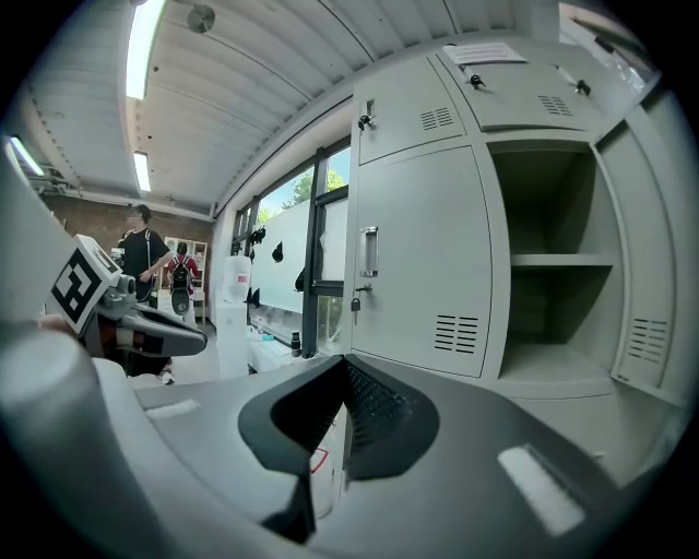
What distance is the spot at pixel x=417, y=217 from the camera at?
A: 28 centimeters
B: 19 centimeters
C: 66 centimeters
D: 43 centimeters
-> A
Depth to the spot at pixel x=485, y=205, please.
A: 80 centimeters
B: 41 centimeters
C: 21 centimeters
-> C
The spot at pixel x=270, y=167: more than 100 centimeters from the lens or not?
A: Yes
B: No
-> A
